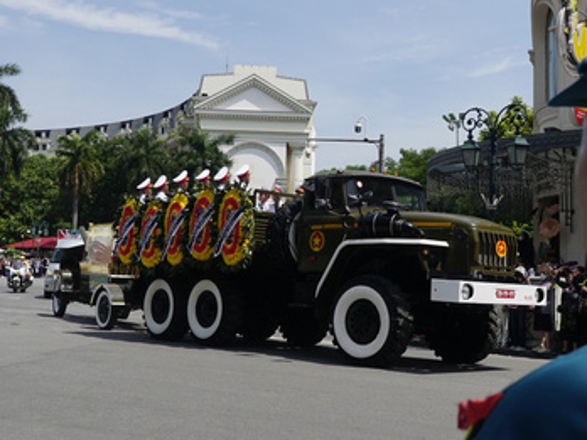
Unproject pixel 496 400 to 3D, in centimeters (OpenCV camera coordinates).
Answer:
(25, 22, 103)

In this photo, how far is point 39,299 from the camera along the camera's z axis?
31807 mm

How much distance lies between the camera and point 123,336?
16.8m

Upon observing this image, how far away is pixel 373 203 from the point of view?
43.4 ft

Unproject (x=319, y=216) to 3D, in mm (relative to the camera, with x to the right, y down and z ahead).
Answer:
(419, -56, 13470)

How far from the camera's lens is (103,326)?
18.3 m

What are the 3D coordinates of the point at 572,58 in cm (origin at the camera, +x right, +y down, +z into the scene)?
(759, -440, 2256)

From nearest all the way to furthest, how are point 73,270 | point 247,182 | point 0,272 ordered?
point 247,182, point 73,270, point 0,272

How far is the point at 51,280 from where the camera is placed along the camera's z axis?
2258 centimetres

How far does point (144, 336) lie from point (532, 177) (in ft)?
38.8

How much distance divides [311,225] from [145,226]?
5043 mm

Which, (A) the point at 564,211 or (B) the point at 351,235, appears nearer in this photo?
(B) the point at 351,235

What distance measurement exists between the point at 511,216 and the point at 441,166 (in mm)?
5559

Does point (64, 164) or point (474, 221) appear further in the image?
point (64, 164)

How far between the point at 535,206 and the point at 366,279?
1596 centimetres

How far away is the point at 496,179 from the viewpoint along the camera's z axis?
929 inches

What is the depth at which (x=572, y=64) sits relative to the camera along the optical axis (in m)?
22.3

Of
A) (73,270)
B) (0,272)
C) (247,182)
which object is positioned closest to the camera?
(247,182)

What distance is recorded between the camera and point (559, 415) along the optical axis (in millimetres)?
967

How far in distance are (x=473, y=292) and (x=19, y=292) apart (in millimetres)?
29928

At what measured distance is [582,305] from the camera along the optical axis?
554 inches

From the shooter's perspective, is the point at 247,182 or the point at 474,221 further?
the point at 247,182

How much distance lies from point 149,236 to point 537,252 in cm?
1414
